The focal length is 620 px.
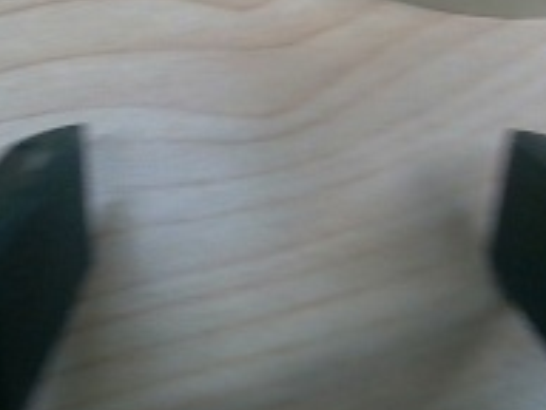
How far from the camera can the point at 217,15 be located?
14.8 cm

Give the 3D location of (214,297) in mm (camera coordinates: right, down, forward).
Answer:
(-12, 19, 127)

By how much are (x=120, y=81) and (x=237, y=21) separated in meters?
0.032

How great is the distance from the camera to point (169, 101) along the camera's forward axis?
14.0cm

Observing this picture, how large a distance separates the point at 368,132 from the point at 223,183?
0.116 ft

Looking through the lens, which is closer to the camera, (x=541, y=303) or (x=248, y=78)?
(x=541, y=303)

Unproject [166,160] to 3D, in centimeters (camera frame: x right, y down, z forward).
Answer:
(-2.4, -1.0, 13.6)

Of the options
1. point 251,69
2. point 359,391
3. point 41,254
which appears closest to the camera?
point 41,254

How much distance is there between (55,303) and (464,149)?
0.317ft

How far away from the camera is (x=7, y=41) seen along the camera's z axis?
142 mm

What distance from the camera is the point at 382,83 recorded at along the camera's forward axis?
14.6 centimetres

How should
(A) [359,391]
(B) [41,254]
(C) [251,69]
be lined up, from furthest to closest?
(C) [251,69] → (A) [359,391] → (B) [41,254]

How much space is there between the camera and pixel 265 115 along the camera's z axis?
141mm

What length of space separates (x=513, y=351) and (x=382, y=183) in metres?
0.042

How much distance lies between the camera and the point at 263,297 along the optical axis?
0.128m

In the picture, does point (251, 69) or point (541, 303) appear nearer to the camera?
point (541, 303)

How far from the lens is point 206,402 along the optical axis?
0.397 ft

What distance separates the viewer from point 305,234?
0.133m

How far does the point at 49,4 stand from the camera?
5.75 inches

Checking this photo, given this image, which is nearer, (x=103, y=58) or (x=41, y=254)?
(x=41, y=254)

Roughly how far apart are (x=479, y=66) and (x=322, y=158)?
46 millimetres

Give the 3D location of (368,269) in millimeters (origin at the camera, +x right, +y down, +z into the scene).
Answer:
(20, 13, 132)
